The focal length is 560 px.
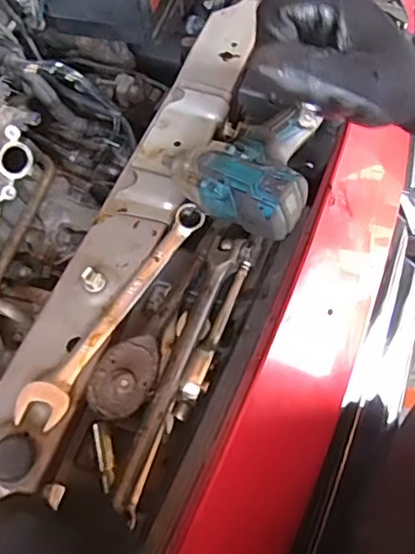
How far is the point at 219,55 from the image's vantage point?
669mm

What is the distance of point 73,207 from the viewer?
0.92 meters

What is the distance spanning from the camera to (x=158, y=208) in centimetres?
55.6

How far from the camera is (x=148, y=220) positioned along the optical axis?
55.4 centimetres

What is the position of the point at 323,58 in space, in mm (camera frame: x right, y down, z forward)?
(58, -109, 263)

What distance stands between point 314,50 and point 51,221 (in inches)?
28.21

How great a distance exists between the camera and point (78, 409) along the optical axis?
0.48 metres

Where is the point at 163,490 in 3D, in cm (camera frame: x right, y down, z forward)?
(-3.1, 15.7, 47.8)

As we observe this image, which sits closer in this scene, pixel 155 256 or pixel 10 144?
pixel 155 256

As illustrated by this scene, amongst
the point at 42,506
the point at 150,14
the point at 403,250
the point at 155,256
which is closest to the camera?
the point at 42,506

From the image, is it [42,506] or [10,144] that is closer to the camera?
[42,506]

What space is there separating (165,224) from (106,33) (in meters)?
0.50

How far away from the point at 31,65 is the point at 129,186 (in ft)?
1.20

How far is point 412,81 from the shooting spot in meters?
0.28

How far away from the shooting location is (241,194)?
484 millimetres

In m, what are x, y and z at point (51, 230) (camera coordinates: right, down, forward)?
(-0.243, -0.079, 0.919)

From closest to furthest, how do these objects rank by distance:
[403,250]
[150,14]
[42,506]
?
[42,506]
[403,250]
[150,14]

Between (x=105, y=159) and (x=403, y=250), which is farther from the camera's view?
(x=105, y=159)

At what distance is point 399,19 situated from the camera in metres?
0.68

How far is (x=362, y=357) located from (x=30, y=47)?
68.7 centimetres

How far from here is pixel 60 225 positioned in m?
0.92

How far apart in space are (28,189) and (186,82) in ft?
1.15

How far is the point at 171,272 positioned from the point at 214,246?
0.162 ft
